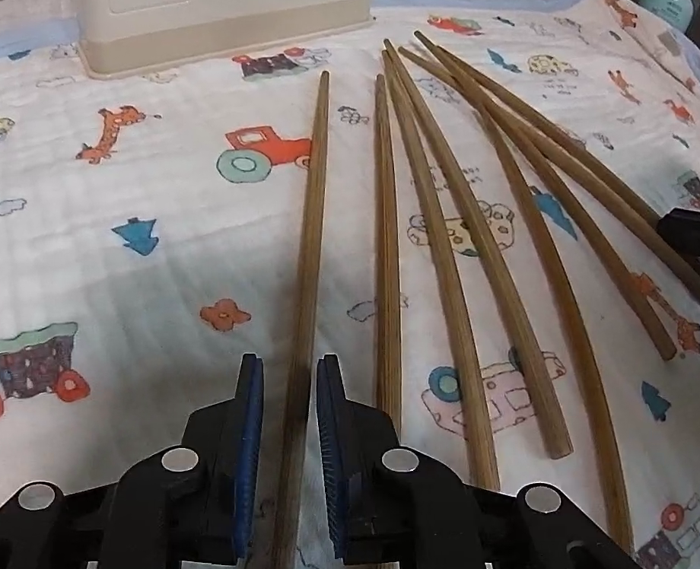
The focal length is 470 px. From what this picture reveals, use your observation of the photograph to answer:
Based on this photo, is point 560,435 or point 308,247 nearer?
point 560,435

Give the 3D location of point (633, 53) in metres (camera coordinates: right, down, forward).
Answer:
(0.320, -0.239, 0.398)

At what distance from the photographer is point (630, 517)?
0.13m

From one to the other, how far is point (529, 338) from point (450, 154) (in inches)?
3.69

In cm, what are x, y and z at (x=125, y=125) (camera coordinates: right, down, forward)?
(-10.1, -7.2, 18.7)

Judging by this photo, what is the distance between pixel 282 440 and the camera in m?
0.13

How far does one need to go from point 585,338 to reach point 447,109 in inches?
5.59

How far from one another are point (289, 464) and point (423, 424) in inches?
1.65

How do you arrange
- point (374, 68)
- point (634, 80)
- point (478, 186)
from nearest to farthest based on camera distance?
point (478, 186) → point (374, 68) → point (634, 80)

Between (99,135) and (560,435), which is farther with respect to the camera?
(99,135)

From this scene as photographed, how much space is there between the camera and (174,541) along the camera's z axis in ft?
0.20

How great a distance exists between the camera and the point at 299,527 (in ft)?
0.37

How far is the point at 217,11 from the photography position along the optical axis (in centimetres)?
21.1

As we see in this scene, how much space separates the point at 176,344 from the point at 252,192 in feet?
0.23

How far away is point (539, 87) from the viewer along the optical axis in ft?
0.92

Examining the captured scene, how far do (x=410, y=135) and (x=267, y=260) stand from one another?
9.8cm

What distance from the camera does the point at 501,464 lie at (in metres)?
0.13

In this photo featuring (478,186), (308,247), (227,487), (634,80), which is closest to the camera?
(227,487)

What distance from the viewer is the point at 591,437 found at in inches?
5.62

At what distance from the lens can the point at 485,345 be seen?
0.514ft

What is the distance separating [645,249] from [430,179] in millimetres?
123

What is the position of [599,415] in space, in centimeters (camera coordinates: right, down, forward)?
(9.0, 4.7, 14.5)

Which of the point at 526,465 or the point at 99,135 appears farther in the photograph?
the point at 99,135
